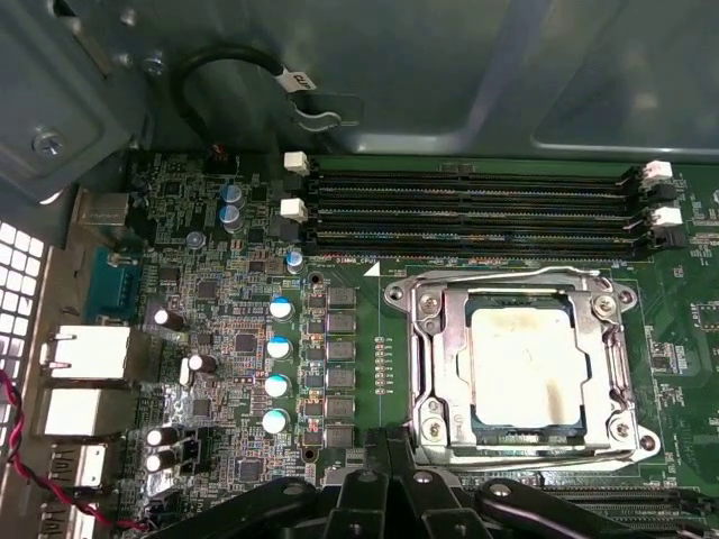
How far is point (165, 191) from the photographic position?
18.9cm

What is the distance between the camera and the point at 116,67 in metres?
0.130

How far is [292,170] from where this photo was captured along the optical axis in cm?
17.9

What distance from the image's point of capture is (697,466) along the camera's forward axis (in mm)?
165

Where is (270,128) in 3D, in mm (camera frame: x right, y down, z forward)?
(-36, -60, 180)

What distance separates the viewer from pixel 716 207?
19.5 centimetres

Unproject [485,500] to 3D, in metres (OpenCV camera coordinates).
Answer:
(0.029, 0.052, 0.102)

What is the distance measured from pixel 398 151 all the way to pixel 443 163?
21mm

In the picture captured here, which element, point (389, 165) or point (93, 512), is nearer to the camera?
point (93, 512)

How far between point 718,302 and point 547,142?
9.7cm

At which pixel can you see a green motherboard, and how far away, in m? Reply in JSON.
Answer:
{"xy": [349, 281], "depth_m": 0.181}

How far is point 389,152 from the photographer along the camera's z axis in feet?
0.649

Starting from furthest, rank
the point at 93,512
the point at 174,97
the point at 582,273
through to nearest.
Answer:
the point at 582,273 > the point at 174,97 > the point at 93,512

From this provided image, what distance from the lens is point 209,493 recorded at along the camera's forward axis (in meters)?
0.158

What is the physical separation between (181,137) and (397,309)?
113mm

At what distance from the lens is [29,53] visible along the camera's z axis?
101mm

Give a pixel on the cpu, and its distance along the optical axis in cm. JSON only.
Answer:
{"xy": [522, 366], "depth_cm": 16.5}

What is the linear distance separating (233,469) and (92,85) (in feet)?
0.432

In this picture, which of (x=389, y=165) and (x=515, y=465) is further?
(x=389, y=165)
